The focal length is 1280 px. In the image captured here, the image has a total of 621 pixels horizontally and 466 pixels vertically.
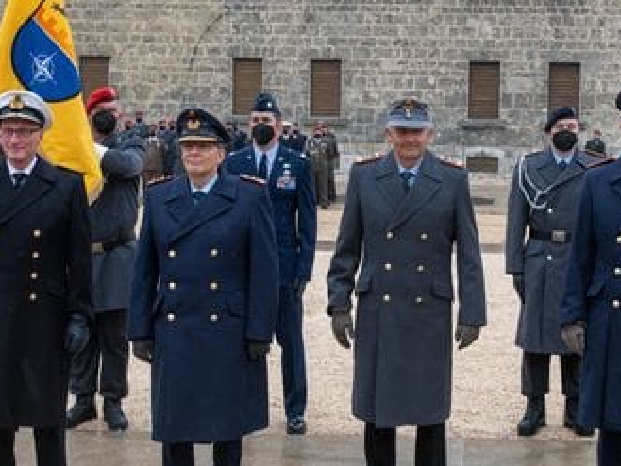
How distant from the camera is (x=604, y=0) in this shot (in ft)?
94.0

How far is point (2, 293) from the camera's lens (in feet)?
20.1

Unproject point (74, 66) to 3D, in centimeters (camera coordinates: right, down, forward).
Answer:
(-157, -111, 867)

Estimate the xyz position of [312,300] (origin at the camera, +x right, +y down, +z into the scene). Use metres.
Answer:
(0.02, 0.69, 13.13)

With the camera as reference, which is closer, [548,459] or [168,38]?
[548,459]

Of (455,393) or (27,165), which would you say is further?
(455,393)

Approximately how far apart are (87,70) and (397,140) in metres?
25.2

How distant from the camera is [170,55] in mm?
30088

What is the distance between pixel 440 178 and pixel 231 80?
24.2 metres

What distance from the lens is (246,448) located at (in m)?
7.59

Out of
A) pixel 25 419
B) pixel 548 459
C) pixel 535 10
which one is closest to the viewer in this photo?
pixel 25 419

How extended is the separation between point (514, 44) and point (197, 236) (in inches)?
943

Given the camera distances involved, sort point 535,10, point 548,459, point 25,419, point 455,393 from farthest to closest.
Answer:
point 535,10, point 455,393, point 548,459, point 25,419

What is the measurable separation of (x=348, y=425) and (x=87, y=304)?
2526mm

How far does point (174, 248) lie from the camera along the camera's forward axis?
610cm

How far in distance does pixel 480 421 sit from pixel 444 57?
21.7 meters

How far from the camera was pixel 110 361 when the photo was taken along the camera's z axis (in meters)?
8.11

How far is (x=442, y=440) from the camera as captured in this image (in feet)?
20.2

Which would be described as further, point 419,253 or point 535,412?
point 535,412

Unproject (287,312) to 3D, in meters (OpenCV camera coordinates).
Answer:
(-0.14, 0.49, 7.99)

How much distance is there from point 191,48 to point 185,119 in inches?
951

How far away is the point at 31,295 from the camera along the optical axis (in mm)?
6122

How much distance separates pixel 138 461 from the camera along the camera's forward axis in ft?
24.0
